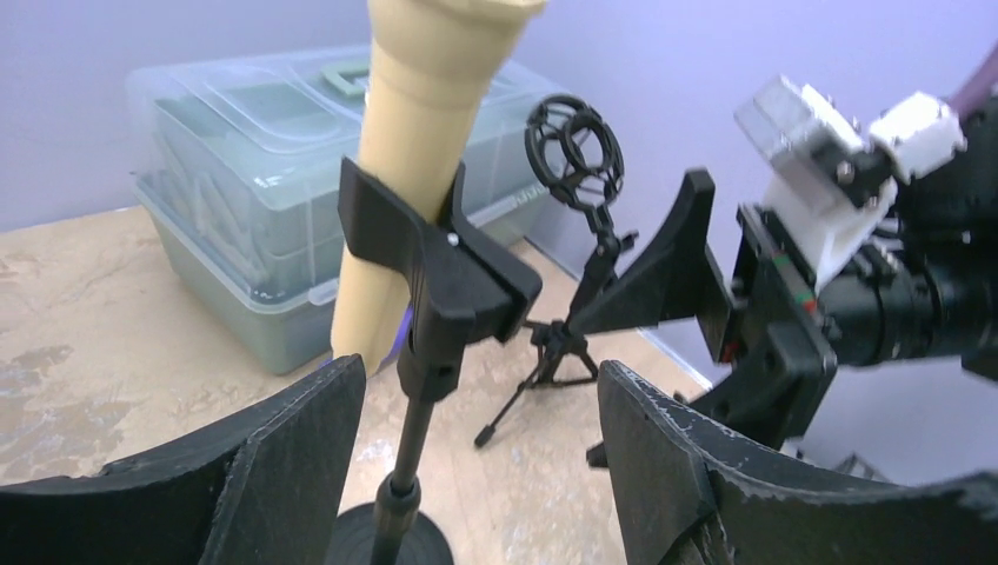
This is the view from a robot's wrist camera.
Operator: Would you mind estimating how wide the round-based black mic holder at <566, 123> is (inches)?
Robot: 3.9 inches.
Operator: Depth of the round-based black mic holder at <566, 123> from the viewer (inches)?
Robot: 15.4 inches.
